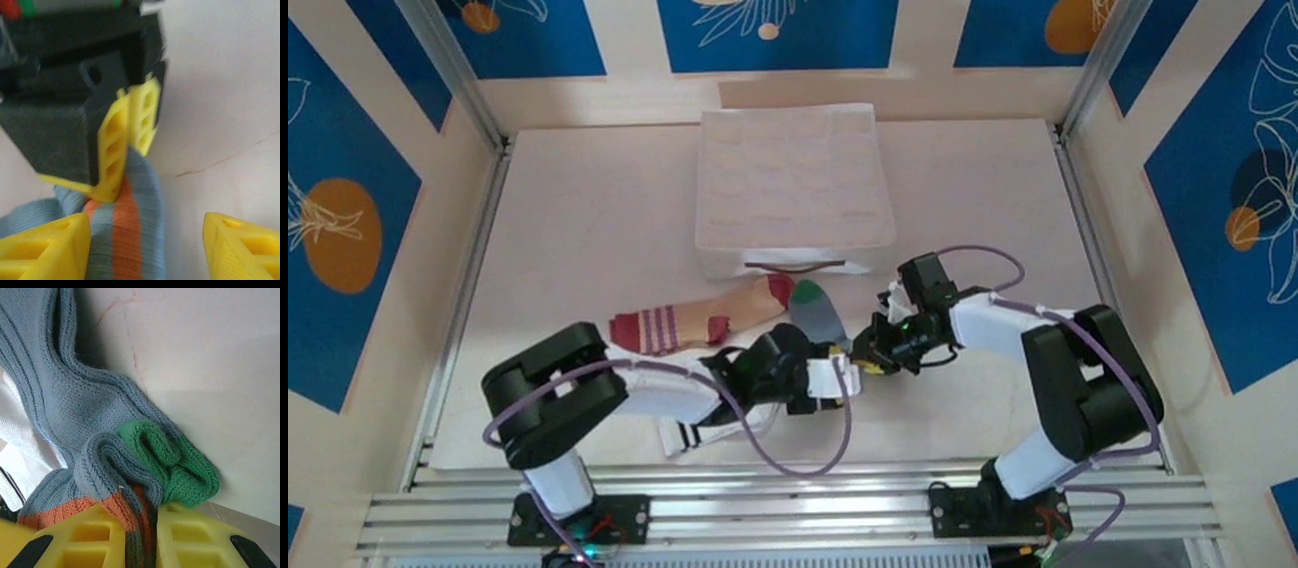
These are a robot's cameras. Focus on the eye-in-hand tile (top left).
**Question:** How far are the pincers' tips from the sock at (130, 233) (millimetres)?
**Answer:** 10mm.

